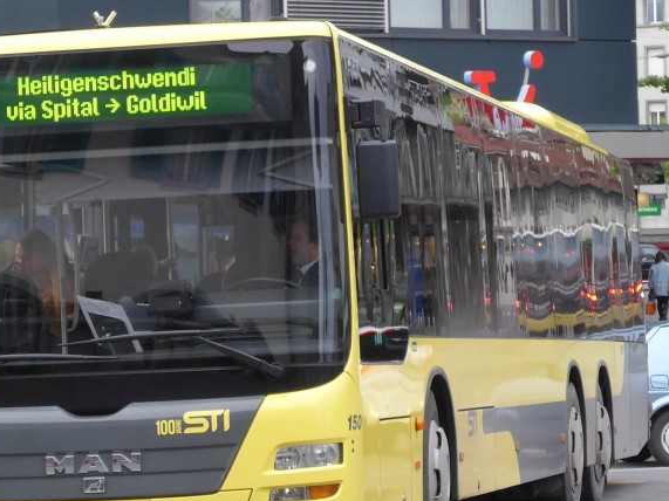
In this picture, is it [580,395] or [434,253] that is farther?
[580,395]

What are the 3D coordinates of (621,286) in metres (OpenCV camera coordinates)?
(2.66, 0.33, 20.17)

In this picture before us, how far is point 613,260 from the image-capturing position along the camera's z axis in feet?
65.0

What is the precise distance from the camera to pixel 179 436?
10651 millimetres

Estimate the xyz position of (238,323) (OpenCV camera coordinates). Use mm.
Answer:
(-476, 363, 10694)

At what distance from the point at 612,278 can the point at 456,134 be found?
6.45m

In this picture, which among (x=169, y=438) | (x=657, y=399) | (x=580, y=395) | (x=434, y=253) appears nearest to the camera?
(x=169, y=438)

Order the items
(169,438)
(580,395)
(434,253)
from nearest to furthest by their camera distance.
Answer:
(169,438), (434,253), (580,395)

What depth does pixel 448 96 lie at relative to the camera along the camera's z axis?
1332cm

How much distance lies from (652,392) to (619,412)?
13.8 feet

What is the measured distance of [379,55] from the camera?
11.8 m

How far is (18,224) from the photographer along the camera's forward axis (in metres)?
10.8

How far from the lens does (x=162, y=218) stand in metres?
10.7

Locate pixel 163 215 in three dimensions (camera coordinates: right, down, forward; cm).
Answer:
(-85, -17, 1071)

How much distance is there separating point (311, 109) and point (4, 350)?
6.43 feet

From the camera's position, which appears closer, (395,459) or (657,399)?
(395,459)

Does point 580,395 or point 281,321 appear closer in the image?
point 281,321

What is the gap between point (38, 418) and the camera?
1072cm

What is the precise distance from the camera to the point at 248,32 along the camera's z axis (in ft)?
36.1

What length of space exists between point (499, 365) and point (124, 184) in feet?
13.8

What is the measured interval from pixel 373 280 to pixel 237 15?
1745cm

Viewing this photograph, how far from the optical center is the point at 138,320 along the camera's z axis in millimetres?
10718

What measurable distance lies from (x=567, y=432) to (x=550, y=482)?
0.46 metres
